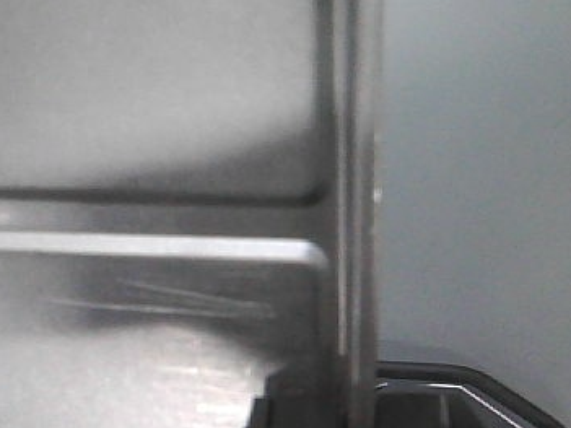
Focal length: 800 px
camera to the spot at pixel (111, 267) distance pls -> About 14.4 centimeters.
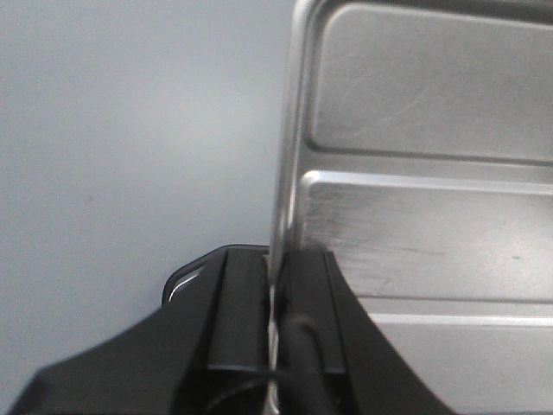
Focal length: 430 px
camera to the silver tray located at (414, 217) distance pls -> About 13.1 centimeters.
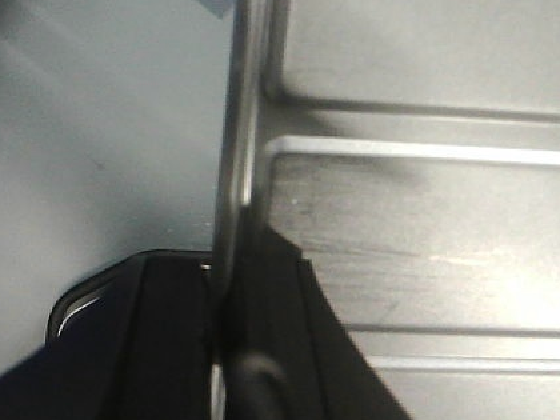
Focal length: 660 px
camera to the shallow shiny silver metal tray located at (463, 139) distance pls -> About 14.1 centimeters.
